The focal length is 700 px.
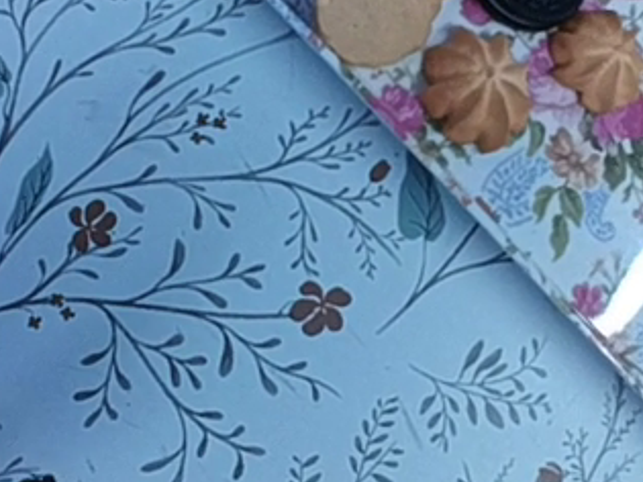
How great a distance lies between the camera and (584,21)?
0.789 ft

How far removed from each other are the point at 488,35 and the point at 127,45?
12.7 centimetres

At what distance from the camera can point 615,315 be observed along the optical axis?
241 mm

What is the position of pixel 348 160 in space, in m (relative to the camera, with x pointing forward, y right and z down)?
(0.227, 0.009, -0.026)

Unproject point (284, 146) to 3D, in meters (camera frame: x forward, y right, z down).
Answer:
(0.223, -0.012, -0.031)

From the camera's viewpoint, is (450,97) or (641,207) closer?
(450,97)

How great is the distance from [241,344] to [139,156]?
0.07 m

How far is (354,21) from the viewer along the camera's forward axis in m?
0.21

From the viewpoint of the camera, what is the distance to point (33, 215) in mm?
203

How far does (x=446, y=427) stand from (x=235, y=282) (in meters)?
0.08

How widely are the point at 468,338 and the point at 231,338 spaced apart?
79 mm

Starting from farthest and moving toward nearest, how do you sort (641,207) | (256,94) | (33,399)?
1. (641,207)
2. (256,94)
3. (33,399)

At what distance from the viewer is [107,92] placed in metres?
0.21

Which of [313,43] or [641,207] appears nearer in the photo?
[313,43]

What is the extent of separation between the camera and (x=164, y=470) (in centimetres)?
20.4

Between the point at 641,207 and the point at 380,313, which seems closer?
the point at 380,313

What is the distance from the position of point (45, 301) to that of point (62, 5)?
0.10 m

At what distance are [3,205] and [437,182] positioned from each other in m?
0.14

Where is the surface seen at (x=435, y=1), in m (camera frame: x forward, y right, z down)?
(0.214, 0.037, -0.077)

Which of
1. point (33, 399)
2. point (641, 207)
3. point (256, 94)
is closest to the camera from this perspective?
point (33, 399)

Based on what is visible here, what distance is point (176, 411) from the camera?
20.7cm

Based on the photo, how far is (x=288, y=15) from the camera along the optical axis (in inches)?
8.26

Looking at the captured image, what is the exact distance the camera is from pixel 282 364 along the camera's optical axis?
21.6cm
